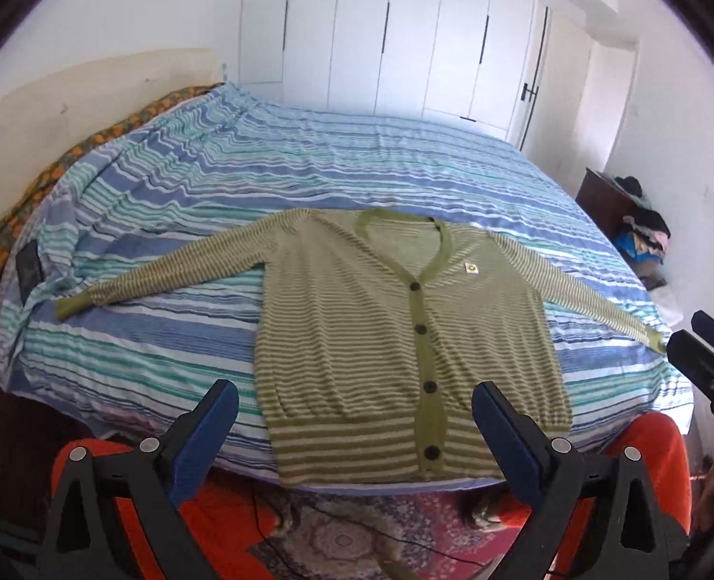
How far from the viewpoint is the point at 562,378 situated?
32.1 cm

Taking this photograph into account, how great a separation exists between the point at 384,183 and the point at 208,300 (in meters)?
0.527

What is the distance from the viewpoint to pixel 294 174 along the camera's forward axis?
0.721 metres

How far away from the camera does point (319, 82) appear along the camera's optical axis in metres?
1.857

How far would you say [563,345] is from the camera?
0.373m

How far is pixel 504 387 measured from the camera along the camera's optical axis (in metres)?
0.308

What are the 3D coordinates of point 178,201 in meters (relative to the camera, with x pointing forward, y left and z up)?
(0.563, 0.409, 0.207)

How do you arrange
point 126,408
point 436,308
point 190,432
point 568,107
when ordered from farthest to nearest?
point 568,107 > point 436,308 > point 126,408 > point 190,432

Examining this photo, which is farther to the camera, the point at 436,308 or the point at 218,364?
the point at 436,308

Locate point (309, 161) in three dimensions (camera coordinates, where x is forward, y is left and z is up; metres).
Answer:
(0.790, 0.137, 0.376)

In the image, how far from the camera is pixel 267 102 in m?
1.312

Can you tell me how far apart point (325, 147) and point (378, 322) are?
775 mm

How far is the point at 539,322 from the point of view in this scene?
395 millimetres

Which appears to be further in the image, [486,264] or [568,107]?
[568,107]

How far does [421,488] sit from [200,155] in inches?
37.41

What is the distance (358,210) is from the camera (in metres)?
0.596

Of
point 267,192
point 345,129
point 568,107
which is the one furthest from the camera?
point 568,107

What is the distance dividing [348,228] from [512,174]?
823 mm

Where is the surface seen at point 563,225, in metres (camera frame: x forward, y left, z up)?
(0.709, -0.624, 0.200)

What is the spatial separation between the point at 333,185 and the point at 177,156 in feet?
1.558

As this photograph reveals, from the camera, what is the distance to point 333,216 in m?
0.572

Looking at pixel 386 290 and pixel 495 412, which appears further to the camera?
pixel 386 290

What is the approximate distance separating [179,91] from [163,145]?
1.665 feet
